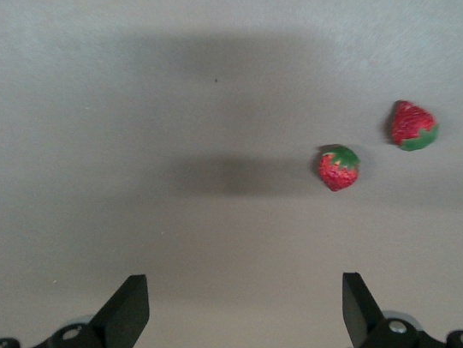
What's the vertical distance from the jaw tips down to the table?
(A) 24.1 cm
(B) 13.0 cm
(B) 13.0 cm
